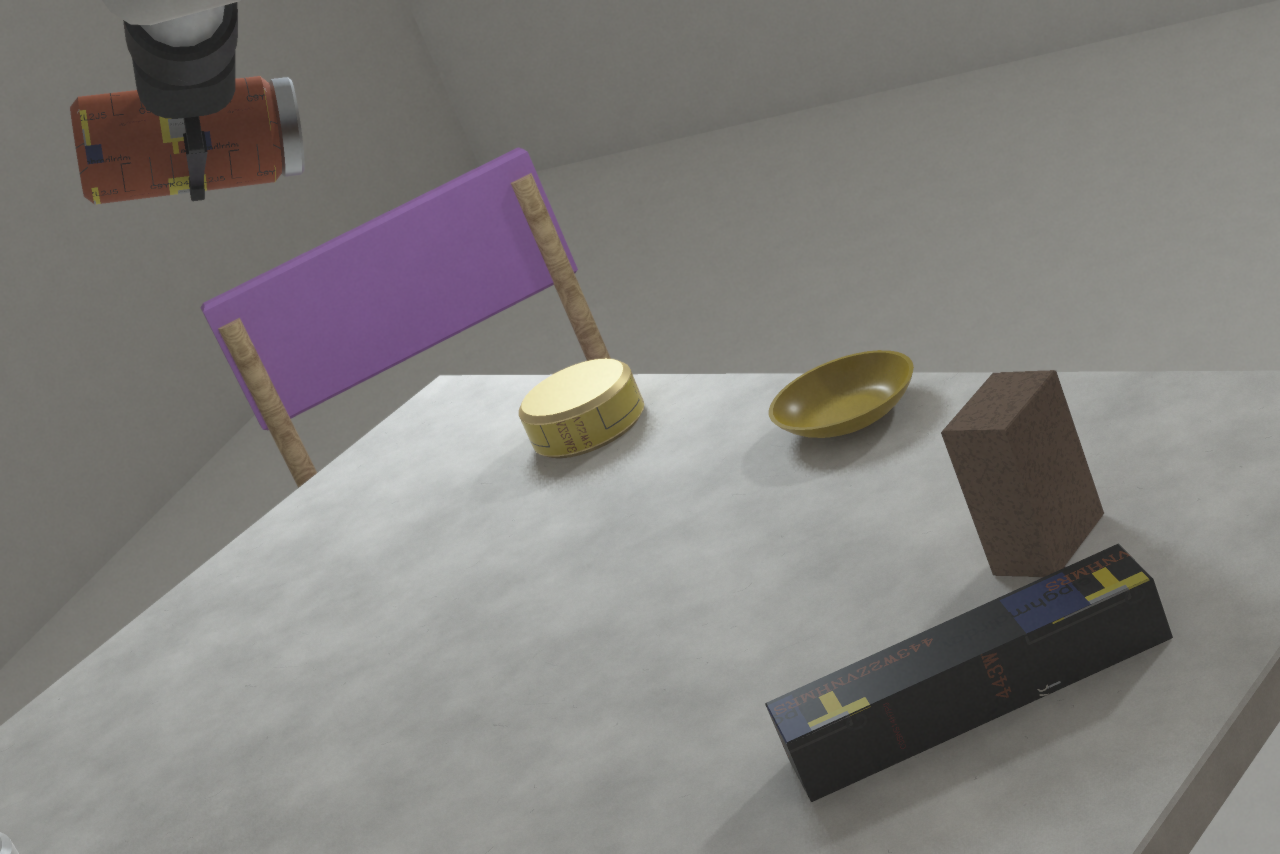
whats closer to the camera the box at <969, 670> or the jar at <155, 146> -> the box
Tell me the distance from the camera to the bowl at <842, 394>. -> 144.6 centimeters
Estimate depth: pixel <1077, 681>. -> 106.9 centimeters
